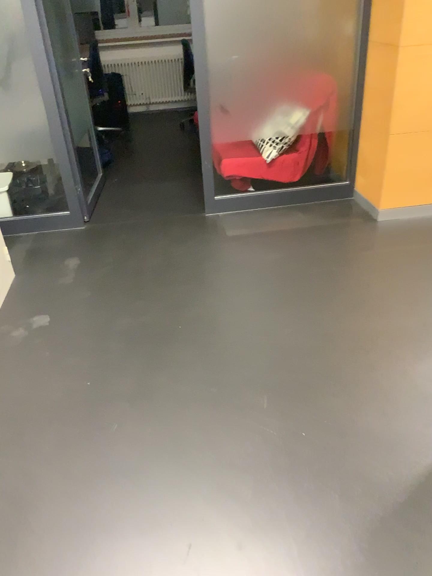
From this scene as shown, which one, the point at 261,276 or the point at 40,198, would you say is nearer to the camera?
the point at 261,276

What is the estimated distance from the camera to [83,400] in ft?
6.43

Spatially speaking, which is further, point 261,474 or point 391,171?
point 391,171

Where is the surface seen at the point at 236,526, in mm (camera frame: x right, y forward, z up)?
(65, 1459, -748)

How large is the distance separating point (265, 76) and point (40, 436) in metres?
2.58

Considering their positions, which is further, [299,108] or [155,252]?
[299,108]

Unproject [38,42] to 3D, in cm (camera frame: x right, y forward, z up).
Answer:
(-105, 285, 142)

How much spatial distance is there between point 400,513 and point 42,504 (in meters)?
1.14

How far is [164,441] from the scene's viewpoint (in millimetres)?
1756

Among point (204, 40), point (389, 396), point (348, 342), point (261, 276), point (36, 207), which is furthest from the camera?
point (36, 207)

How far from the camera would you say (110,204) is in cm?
381

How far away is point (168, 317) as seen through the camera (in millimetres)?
2443

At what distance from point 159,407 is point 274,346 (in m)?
0.60

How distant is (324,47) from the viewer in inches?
123

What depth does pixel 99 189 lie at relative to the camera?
413 cm

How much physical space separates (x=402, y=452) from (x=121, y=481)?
968mm

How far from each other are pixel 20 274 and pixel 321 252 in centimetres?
186

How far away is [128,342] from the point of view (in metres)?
2.29

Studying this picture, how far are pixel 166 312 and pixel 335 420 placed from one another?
1049mm

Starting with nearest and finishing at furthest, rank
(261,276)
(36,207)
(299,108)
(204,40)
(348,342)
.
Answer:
(348,342), (261,276), (204,40), (299,108), (36,207)

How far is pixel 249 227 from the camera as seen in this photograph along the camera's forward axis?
10.8 feet

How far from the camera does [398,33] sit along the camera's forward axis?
2.82 m

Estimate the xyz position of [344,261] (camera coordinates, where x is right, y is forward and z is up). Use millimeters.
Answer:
(764, 2822, 123)
